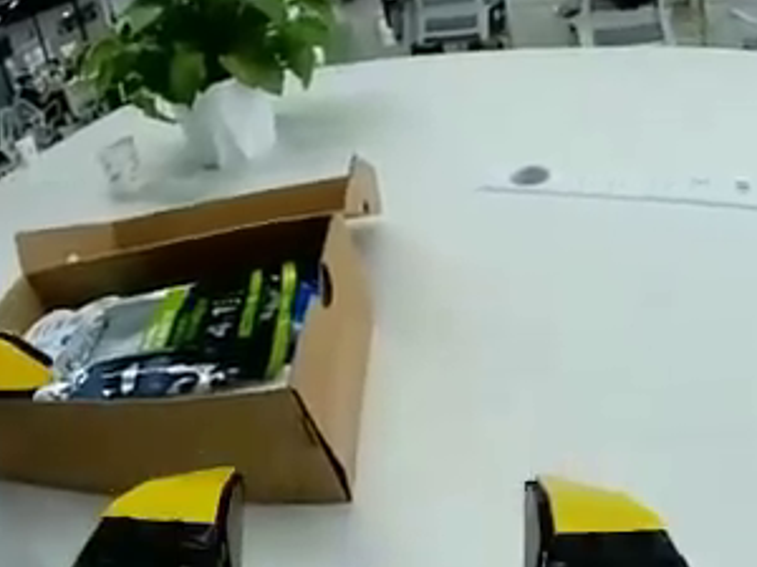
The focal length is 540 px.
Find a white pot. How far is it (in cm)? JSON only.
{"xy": [230, 127], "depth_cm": 73.7}
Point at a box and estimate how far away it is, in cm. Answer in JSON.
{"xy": [291, 434], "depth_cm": 22.0}
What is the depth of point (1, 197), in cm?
110.3
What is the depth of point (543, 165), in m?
0.533
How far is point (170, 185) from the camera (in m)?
0.766
